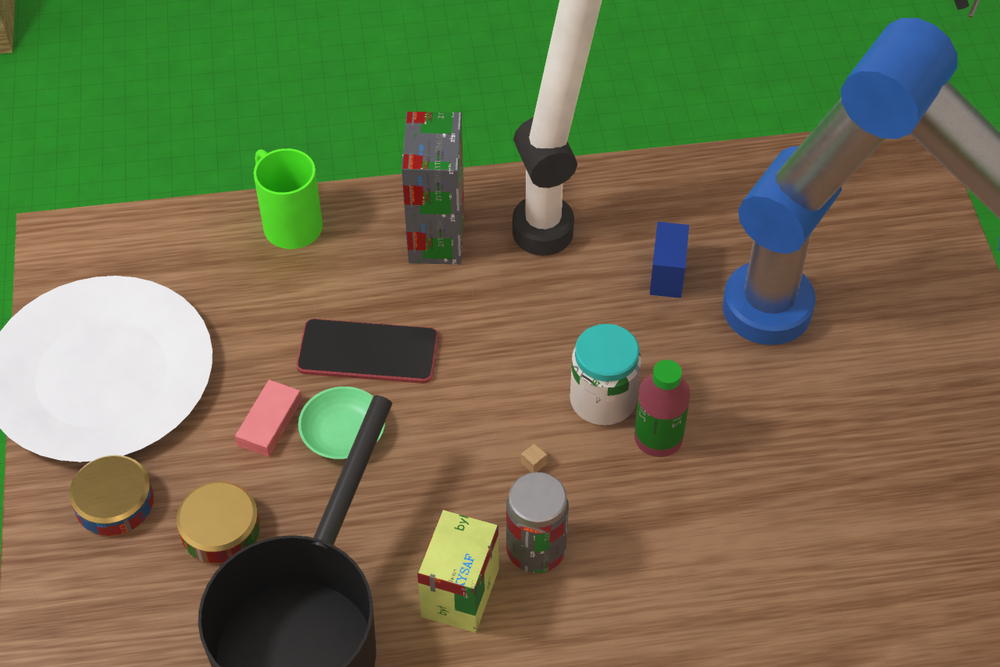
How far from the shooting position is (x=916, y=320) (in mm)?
1953

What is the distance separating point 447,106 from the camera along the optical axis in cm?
301.1

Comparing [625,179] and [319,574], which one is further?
[625,179]

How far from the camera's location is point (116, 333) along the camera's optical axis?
1.940 m

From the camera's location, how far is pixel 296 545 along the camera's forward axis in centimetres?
168.6

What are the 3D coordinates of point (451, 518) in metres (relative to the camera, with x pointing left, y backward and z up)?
(0.049, -1.687, -0.187)

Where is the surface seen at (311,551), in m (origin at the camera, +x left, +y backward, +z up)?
(0.191, -1.691, -0.220)

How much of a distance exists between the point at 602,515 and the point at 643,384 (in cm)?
14.8

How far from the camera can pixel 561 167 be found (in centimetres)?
189.6

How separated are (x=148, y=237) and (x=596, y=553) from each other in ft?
2.250

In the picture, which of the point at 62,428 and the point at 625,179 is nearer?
the point at 62,428

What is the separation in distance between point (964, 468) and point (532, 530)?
503mm

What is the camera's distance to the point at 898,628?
1.719 meters

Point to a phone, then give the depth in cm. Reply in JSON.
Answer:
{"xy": [368, 351], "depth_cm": 191.9}

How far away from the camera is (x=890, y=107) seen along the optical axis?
1.562 metres

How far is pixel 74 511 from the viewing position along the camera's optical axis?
1.775m

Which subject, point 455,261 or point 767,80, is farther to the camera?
point 767,80

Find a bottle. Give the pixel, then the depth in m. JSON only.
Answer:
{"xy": [662, 410], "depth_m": 1.771}

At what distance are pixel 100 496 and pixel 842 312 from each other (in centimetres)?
87.0
